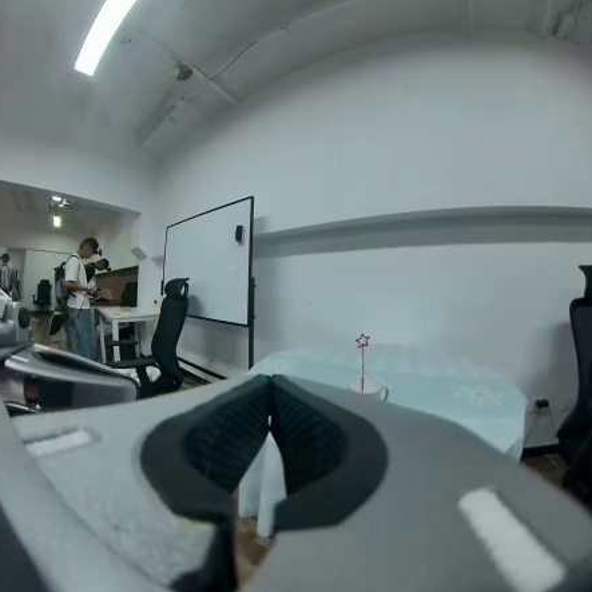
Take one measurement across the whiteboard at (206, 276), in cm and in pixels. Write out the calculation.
Real span ~ 87.4 cm
Edges: (205, 318), (209, 211)
Span in pixels = sqrt((209 - 205)**2 + (318 - 211)**2) = 107 px
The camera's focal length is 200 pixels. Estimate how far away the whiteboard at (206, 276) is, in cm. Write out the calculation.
Distance = focal length * real span / span in pixels = 200 * 87.4 / 107 = 163.4 cm
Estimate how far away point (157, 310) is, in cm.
235.6
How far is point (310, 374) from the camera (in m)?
0.729
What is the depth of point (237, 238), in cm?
136.1
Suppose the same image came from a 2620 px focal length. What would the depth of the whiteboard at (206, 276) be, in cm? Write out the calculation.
Distance = focal length * real span / span in pixels = 2620 * 87.4 / 107 = 2140.1 cm
